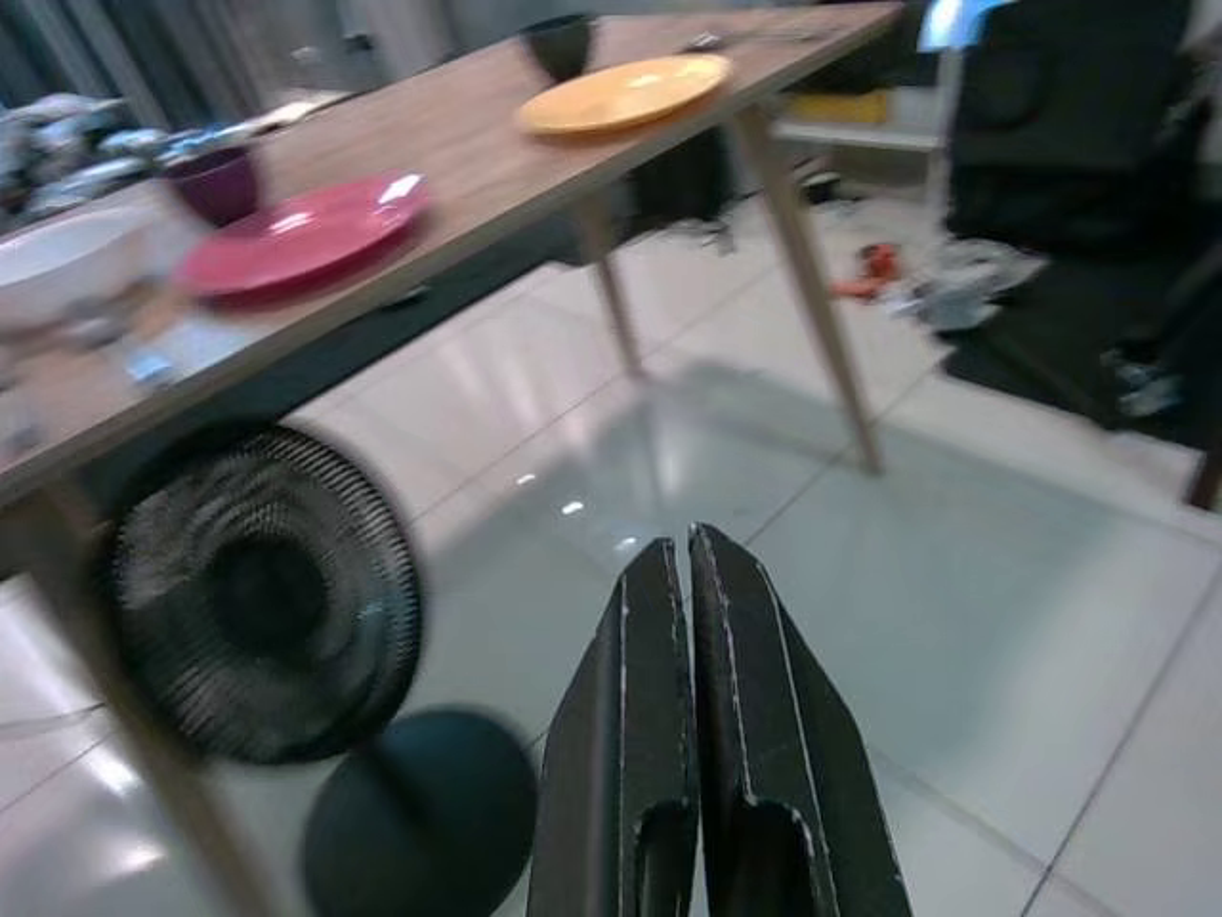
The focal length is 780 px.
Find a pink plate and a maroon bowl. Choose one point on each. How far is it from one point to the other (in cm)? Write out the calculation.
Pink plate: at (375, 214), depth ≈ 60.0 cm
Maroon bowl: at (214, 182), depth ≈ 63.3 cm
Offset across the image ≈ 14.7 cm
Depth offset = 63.3 − 60.0 = 3.3 cm
Straight-line distance = √(offset across the image² + depth offset²) = √(14.7² + 3.3²) = 15.1 cm
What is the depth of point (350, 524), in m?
0.69
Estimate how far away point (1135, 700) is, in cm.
84.2
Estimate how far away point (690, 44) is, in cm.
85.9
